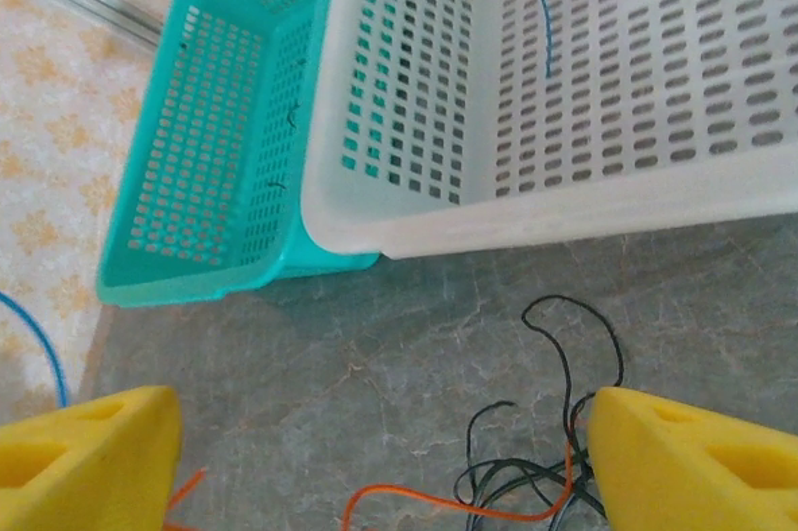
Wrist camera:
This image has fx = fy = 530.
Would cropping away the left half of this picture keep the part of the teal basket at 206,225 in view?
no
Which side of the image is free of the teal basket at 206,225, left or right?
right
